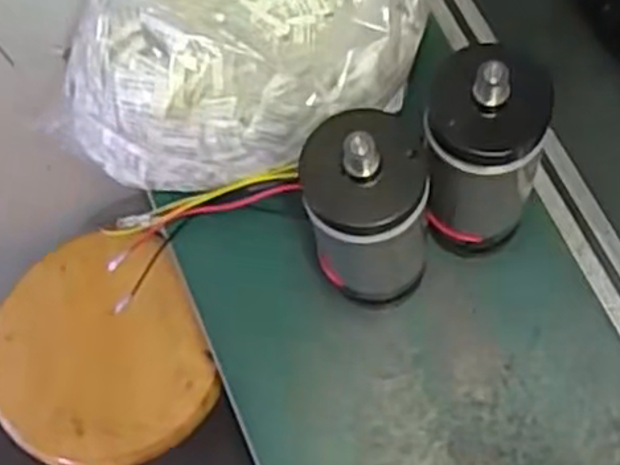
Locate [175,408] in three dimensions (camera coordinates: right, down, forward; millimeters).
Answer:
(-153, 201, 1025)

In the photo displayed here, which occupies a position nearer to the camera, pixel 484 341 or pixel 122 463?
pixel 484 341

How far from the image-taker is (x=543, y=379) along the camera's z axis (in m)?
0.694

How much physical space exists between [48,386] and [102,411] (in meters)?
0.096

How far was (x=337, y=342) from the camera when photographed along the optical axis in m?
0.781

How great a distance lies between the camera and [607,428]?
673 millimetres

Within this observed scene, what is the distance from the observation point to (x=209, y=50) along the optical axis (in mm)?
684

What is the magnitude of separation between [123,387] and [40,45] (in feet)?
1.300

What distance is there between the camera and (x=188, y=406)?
3.358ft

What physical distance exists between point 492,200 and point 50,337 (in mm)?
622

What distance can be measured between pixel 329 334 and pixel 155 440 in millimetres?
347

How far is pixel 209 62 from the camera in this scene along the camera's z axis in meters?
0.686

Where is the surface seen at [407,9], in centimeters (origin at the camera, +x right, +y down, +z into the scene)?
(7.9, -18.1, 70.6)

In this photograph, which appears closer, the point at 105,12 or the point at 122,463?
the point at 105,12

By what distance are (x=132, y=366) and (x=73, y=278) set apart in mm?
145

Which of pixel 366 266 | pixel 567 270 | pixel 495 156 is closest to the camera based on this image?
pixel 495 156

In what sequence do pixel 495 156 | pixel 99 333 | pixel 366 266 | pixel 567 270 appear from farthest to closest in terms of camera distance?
pixel 99 333 → pixel 567 270 → pixel 366 266 → pixel 495 156

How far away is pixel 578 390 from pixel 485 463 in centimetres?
9.4

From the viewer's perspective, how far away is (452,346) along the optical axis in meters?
0.705

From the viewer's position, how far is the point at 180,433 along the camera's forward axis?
3.370ft

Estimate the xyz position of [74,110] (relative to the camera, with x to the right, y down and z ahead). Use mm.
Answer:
(-198, -104, 755)

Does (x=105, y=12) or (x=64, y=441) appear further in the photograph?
(x=64, y=441)

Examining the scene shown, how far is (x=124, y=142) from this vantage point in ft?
2.360
